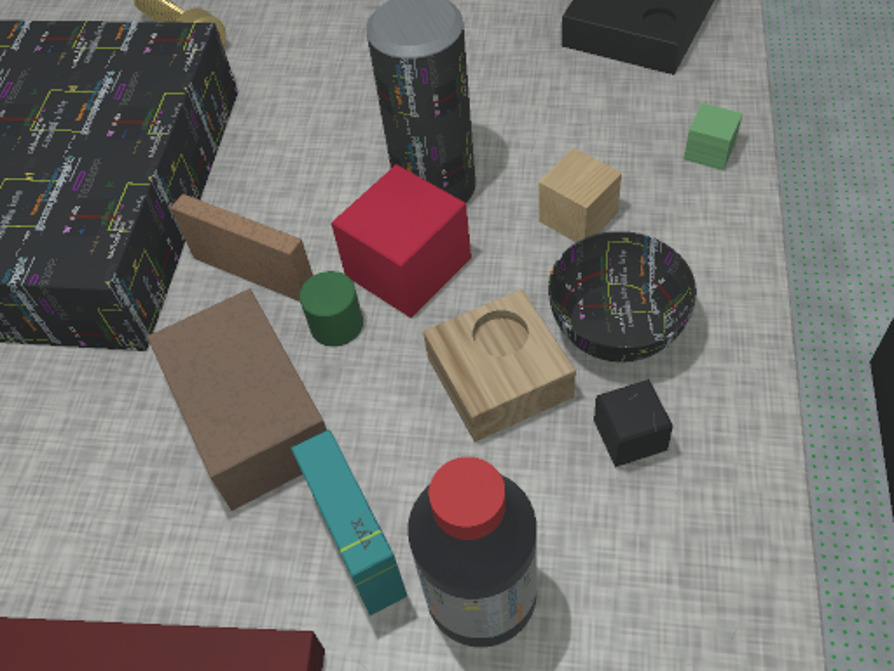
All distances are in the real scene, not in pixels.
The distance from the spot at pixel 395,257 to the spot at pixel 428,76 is 10.0 cm.
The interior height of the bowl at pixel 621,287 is 3.2 cm.
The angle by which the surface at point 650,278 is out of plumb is 31 deg.
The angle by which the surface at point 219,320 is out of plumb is 90 deg.
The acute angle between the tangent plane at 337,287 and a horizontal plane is 0 deg.
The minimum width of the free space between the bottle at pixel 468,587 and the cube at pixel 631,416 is 6.9 cm.
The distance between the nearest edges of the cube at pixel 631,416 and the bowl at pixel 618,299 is 1.6 cm.
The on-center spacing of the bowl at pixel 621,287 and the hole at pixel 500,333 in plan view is 7.0 cm.
